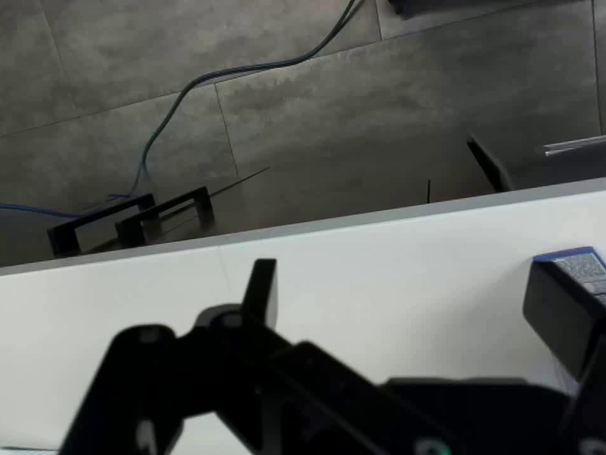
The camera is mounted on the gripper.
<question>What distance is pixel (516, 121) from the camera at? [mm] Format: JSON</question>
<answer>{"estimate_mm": 1122}</answer>
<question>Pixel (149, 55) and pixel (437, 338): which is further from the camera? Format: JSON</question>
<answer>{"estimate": "pixel (149, 55)"}</answer>
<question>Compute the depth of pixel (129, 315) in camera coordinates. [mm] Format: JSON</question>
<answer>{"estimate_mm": 461}</answer>
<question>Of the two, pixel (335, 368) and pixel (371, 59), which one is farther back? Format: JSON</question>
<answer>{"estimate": "pixel (371, 59)"}</answer>
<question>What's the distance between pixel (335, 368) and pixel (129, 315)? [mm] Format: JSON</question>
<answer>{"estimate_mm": 415}</answer>
